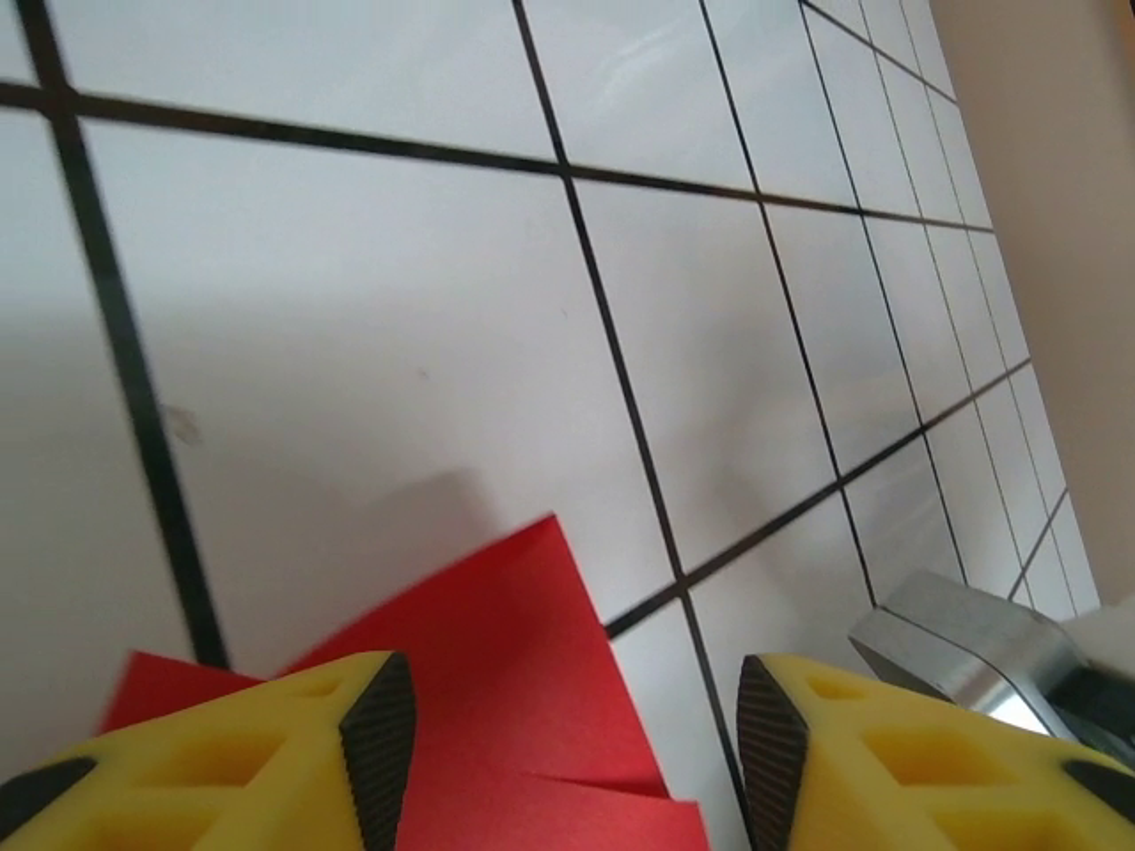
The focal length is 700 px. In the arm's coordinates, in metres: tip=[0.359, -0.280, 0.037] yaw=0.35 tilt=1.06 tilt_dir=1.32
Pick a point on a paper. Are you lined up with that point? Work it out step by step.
Paper: at (506, 658)
Where the gripper would land if lowered vertically: (446, 683)
Gap right in the picture: about 0.012 m
Gap up in the picture: about 0.004 m
Picture right, in the arm's axes = (cos(yaw), sin(yaw)) = (cos(0.35), sin(0.35)) = (0.939, 0.343)
Picture up, in the arm's axes = (-sin(yaw), cos(yaw)) = (-0.343, 0.939)
Move = gap right * picture right + gap up * picture up = 0.012 * (0.939, 0.343) + 0.004 * (-0.343, 0.939) = (0.010, 0.008) m
Target = tip + move = (0.359, -0.280) + (0.010, 0.008) = (0.369, -0.272) m
Distance to move = sqrt(0.010^2 + 0.008^2) = 0.013 m
Lined up (within 0.02 m)? 0.013 < 0.02, so yes
